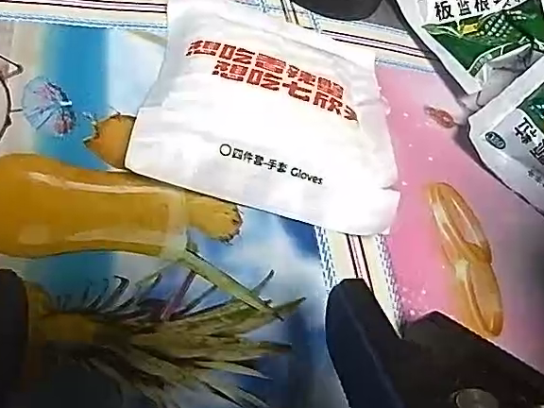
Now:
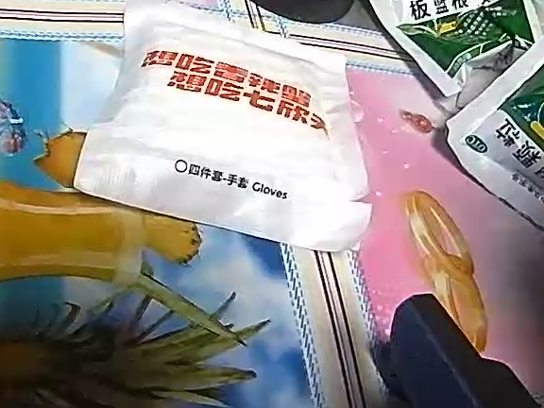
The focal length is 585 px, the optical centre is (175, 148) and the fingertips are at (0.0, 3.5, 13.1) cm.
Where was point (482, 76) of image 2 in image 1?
[502, 77]
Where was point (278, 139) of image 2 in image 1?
[314, 128]
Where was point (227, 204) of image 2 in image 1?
[266, 187]
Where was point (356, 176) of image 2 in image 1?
[386, 165]
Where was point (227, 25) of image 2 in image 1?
[264, 19]
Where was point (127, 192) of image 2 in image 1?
[173, 173]
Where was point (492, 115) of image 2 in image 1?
[511, 114]
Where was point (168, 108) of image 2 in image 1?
[212, 95]
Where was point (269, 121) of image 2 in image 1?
[306, 111]
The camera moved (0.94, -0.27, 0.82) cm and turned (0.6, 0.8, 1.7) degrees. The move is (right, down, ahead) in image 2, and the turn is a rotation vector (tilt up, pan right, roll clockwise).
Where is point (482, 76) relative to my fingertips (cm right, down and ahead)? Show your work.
In image 1: (502, 77)
Lens distortion: too large to triangulate
Depth by eye ~ 20.0 cm
Right of the camera ~ 11.7 cm
Down from the camera ~ -2.7 cm
Offset = (right, down, depth) - fingertips = (11.7, -2.7, 20.0) - (0.0, 3.5, 13.1) = (11.7, -6.2, 6.9) cm
Would closing now pinch that exact spot? no
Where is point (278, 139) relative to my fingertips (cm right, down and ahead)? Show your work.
In image 1: (314, 128)
Lens distortion: small
Without the rotation = (314, 128) rotated by (-0.6, -0.8, -1.7) degrees = (305, 130)
Shift in x = 305 - 278 = 27 px
Pixels from centre = 305 - 175 = 130 px
Depth = (focal length * move right - pixels from centre * move ahead) / shift = (585 * 0.94 - 130 * 0.82) / 27 = (549.9 - 106.6) / 27 = 443.3 / 27 = 16.4 cm
Right of the camera = (x - centre x) * depth / focal length = (278 - 175) * 16.4 / 585 = 2.9 cm
Down from the camera = (y - centre y) * depth / focal length = (139 - 148) * 16.4 / 585 = -0.3 cm
Offset = (right, down, depth) - fingertips = (2.9, -0.3, 16.4) - (0.0, 3.5, 13.1) = (2.9, -3.8, 3.3) cm
Would closing now pinch that exact spot? no
